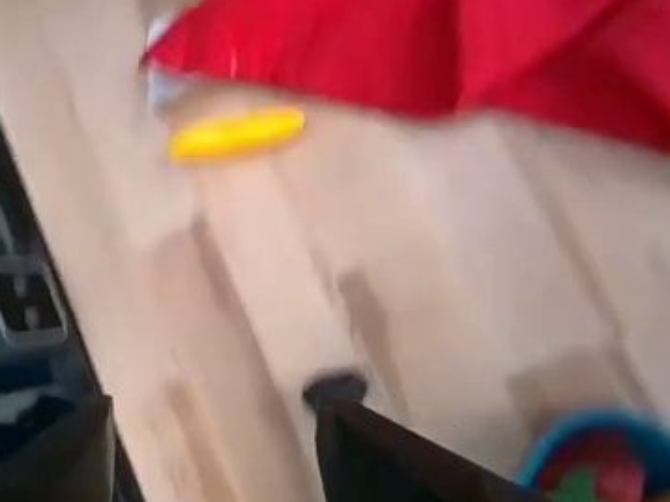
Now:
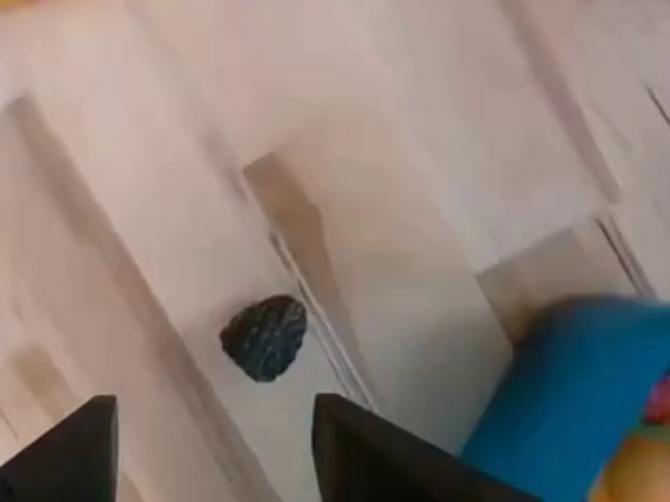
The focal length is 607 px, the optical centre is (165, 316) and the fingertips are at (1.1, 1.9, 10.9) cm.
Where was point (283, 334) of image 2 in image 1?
[347, 393]
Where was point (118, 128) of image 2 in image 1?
[258, 247]
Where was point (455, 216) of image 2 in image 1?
[491, 334]
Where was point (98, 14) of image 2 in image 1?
[255, 176]
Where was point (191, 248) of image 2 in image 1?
[294, 329]
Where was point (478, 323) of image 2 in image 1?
[504, 415]
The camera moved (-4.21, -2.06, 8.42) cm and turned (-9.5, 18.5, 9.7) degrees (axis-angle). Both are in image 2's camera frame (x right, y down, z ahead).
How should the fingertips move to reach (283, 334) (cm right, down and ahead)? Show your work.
In image 1: (347, 393)
Lens distortion: small
With the camera's turn undone = (347, 393) rotated by (9.5, -18.5, -9.7) degrees = (147, 276)
Disparity in x = 147 - 283 = -136 px
Pixels from centre = 147 - 165 = -18 px
Depth = (focal length * move right - pixels from centre * move ahead) / disparity = (607 * (-4.21) - (-18) * 8.42) / (-136) = (-2555.47 - (-151.56)) / (-136) = -2403.91 / (-136) = 17.7 cm
Right of the camera = (x - centre x) * depth / focal length = (283 - 165) * 17.7 / 607 = 3.4 cm
Down from the camera = (y - centre y) * depth / focal length = (334 - 316) * 17.7 / 607 = 0.5 cm
Offset = (right, down, depth) - fingertips = (3.4, 0.5, 17.7) - (1.1, 1.9, 10.9) = (2.3, -1.4, 6.8) cm
If I closed now, would that point be between the fingertips? no
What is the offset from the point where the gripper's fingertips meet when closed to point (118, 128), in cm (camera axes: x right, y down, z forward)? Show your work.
In image 1: (258, 247)
Lens distortion: small
With the camera's turn undone = (258, 247) rotated by (9.5, -18.5, -9.7) degrees = (38, 143)
Disparity in x = 38 - 118 = -80 px
Pixels from centre = 38 - 165 = -127 px
Depth = (focal length * move right - pixels from centre * move ahead) / disparity = (607 * (-4.21) - (-127) * 8.42) / (-80) = (-2555.47 - (-1069.34)) / (-80) = -1486.13 / (-80) = 18.6 cm
Right of the camera = (x - centre x) * depth / focal length = (118 - 165) * 18.6 / 607 = -1.4 cm
Down from the camera = (y - centre y) * depth / focal length = (128 - 316) * 18.6 / 607 = -5.8 cm
Offset = (right, down, depth) - fingertips = (-1.4, -5.8, 18.6) - (1.1, 1.9, 10.9) = (-2.5, -7.7, 7.7) cm
If I closed now, would that point be between the fingertips? no
